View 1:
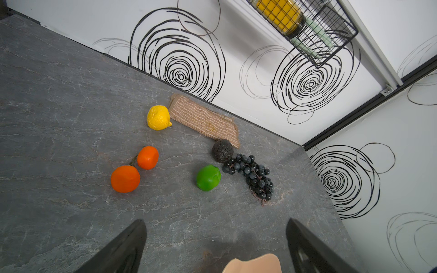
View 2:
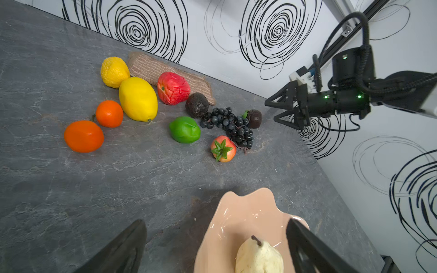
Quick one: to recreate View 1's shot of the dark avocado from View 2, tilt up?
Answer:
Yes
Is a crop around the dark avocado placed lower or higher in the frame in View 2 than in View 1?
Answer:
Higher
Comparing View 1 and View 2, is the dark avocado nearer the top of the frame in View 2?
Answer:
Yes
